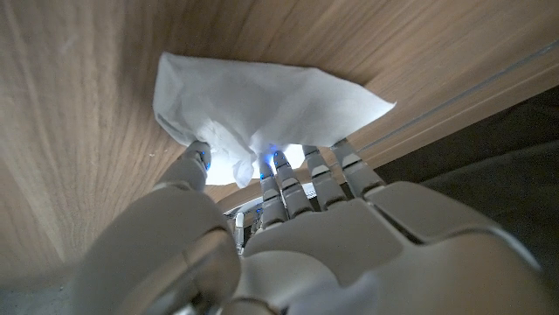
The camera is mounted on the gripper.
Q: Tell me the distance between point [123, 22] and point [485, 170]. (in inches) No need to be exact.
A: Close to 23 inches.
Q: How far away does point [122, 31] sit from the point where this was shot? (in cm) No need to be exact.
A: 6 centimeters, roughly.
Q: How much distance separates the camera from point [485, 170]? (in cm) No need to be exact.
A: The depth is 40 centimeters.
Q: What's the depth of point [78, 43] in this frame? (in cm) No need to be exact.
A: It's roughly 6 centimeters from the lens.
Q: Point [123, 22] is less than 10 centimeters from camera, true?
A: Yes.
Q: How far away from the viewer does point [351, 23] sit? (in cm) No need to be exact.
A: 9 centimeters from the camera.
